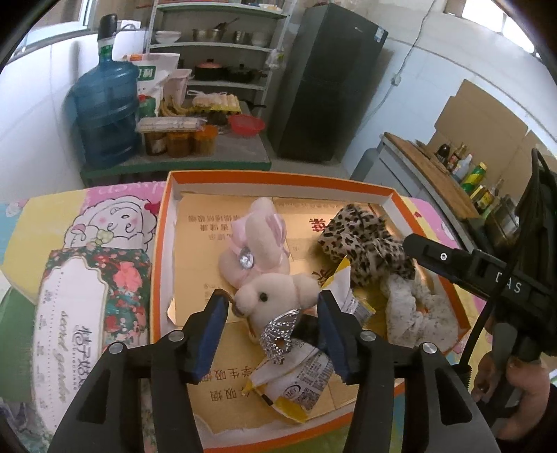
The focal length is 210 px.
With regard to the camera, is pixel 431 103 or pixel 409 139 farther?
pixel 409 139

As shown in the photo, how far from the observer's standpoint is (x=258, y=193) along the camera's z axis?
0.757 ft

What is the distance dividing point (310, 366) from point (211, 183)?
185 millimetres

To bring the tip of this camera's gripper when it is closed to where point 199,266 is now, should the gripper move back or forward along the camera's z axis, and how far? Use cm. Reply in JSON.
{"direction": "forward", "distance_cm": 3.8}

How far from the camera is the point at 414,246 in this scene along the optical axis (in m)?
0.143

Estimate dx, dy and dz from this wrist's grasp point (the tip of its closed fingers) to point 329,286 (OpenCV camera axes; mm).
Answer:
(39, -1, 16)

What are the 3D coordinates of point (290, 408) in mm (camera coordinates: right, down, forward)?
(10, 106, 103)

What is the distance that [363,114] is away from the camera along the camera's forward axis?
1.642 m

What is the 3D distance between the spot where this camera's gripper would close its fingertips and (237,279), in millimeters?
34

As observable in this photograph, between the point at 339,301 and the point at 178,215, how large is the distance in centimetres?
16.2

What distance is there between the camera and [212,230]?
0.634 feet

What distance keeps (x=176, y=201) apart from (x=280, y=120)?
5.924 ft

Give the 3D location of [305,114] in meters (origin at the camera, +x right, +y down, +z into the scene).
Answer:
(0.255, -1.017, 1.542)

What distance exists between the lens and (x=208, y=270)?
16.8cm

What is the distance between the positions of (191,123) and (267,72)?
1.151 metres

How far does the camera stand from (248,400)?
11.3cm

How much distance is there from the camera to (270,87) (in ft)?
5.485

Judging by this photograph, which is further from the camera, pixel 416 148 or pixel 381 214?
pixel 416 148

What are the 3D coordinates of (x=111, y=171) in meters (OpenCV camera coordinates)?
(-0.632, -0.259, 0.623)

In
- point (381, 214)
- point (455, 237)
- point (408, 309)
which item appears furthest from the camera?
point (455, 237)

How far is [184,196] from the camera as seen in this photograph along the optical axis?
0.205m

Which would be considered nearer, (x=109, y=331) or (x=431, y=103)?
(x=109, y=331)

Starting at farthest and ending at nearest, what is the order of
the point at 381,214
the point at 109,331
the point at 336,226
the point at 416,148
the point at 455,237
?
the point at 416,148
the point at 455,237
the point at 381,214
the point at 336,226
the point at 109,331

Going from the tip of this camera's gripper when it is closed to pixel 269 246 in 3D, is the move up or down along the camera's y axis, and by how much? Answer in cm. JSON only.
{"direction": "up", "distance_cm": 3.0}

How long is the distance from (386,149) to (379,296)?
1.022 metres

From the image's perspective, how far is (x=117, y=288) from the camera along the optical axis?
8.9 cm

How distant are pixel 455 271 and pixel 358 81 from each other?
1898 mm
